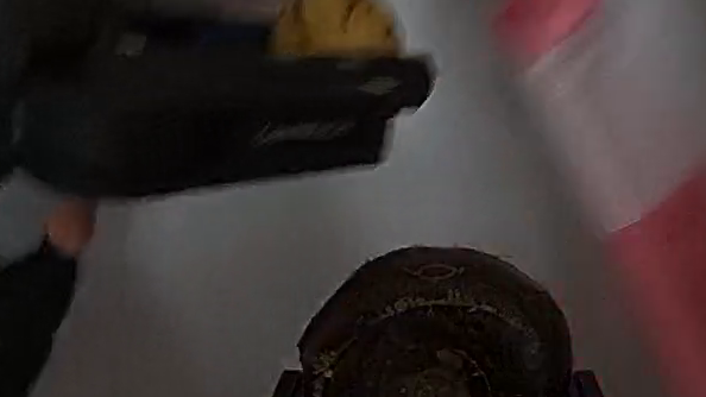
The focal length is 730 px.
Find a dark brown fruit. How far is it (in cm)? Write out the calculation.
Position in the image: (434, 360)
Edge pixels: (307, 390), (569, 338)
Size in the image = √((569 − 307)² + (390 − 338)²) = 267 px
True size ≈ 4.2 cm
Distance = focal length × true size / size in the image = 730 × 4.2 / 267 = 11.5 cm
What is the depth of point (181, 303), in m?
0.35
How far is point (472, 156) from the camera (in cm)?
37.2
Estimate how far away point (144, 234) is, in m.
0.38
